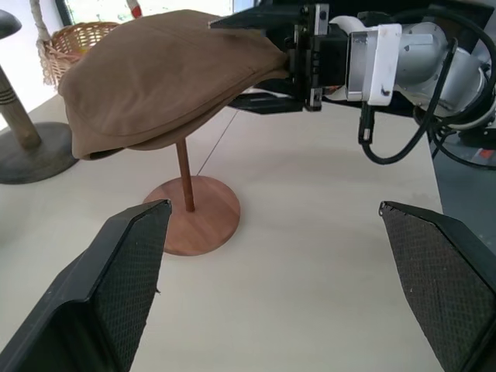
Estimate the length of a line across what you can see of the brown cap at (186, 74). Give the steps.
Physical size: about 18.5 cm
Endpoints: (64, 103), (282, 52)
Size in the image = sqrt((282 - 64)^2 + (103 - 52)^2) = 224 px
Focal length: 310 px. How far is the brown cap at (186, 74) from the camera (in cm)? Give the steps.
Depth = focal length * physical size / size in the image = 310 * 18.5 / 224 = 25.6 cm
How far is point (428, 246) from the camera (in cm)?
7.8
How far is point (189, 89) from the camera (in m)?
0.24
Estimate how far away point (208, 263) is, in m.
0.37
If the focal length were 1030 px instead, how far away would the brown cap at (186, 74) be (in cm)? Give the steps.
Depth = focal length * physical size / size in the image = 1030 * 18.5 / 224 = 85.1 cm
